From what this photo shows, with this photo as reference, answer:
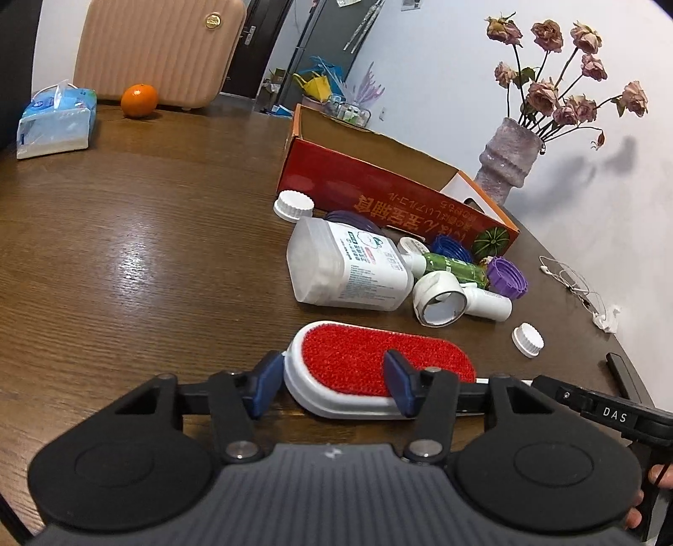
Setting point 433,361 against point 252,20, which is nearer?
point 433,361

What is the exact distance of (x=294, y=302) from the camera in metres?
0.23

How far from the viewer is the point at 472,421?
0.20 m

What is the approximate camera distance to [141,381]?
137 mm

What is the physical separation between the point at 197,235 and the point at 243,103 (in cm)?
432.0

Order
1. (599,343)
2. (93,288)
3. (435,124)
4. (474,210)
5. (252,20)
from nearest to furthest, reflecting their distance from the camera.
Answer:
(93,288), (474,210), (599,343), (435,124), (252,20)

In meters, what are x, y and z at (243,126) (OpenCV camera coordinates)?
(-0.164, -0.276, 0.496)

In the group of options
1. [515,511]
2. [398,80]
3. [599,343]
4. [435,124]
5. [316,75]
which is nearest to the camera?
[515,511]

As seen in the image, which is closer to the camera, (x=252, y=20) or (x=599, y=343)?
(x=599, y=343)

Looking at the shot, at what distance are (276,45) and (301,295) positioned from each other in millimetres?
4911

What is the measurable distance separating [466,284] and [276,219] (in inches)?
8.10

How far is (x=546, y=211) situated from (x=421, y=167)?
20.25 inches

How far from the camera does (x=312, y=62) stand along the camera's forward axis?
245.7 cm

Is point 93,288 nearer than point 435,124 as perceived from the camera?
Yes

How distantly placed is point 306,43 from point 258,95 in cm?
187.5

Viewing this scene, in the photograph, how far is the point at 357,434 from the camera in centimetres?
16.6

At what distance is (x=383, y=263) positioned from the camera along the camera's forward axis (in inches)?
9.04

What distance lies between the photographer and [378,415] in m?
0.16

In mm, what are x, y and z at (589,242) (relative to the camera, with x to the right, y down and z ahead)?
(672, -100, 625)

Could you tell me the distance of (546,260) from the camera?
65.3 cm

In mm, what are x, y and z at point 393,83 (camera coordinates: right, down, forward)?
(390, -1331, 1790)

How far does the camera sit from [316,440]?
0.15 metres

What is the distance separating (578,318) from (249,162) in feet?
2.07
